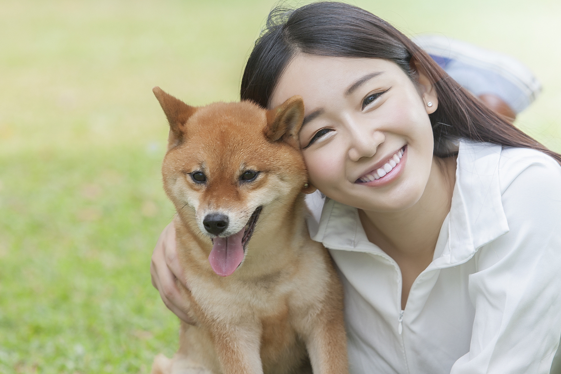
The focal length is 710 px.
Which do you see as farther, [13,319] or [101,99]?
[101,99]

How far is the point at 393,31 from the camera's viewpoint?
288 centimetres

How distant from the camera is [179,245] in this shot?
10.5ft

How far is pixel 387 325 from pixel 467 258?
1.78 ft

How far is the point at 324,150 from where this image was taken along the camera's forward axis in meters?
2.73

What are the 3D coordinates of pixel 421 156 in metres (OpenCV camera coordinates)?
(0.54, -0.12, 2.69)

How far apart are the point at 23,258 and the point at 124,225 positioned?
99 centimetres

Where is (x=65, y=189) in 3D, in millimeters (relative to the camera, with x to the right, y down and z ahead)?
(-2369, 36, 8144)

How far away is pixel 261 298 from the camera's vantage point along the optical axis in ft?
9.75

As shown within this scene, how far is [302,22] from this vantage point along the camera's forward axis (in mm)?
2891

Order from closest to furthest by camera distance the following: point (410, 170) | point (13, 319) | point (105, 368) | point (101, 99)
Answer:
point (410, 170) < point (105, 368) < point (13, 319) < point (101, 99)

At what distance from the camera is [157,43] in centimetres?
1439

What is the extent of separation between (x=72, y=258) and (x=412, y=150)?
4614 mm

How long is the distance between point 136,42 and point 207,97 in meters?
4.36

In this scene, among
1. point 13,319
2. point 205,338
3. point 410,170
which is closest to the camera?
point 410,170

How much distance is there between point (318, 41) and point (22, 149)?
7.47 metres

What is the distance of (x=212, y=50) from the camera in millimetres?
13626

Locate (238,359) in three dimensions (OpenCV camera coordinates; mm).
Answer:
(-177, 722, 2983)

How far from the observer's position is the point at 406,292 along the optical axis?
9.94 feet

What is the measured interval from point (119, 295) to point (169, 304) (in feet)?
8.47

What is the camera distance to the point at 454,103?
2.93 meters

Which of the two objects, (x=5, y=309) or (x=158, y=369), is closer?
(x=158, y=369)

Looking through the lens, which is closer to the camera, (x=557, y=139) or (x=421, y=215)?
(x=421, y=215)
